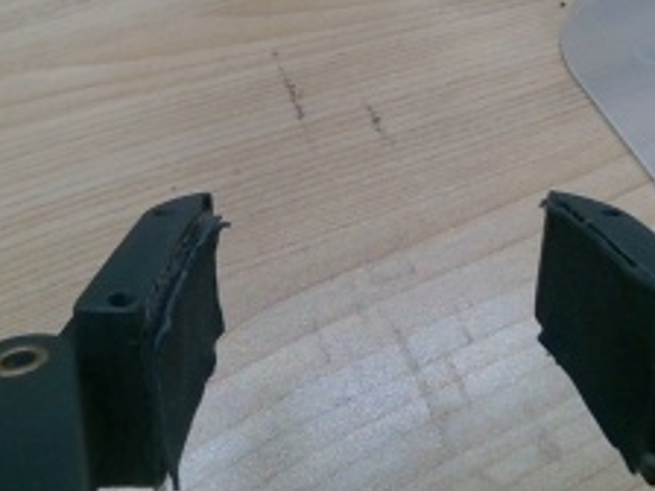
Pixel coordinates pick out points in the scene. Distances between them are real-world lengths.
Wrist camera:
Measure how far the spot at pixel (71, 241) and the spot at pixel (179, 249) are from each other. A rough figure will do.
I get 10 cm.
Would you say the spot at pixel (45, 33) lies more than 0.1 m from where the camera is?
Yes.
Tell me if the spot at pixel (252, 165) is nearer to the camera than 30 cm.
Yes.
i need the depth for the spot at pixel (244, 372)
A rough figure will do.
Estimated at 16 cm.
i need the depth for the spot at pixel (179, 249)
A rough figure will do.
Approximately 8 cm.
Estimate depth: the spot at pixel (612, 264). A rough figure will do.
Looks like 8 cm.
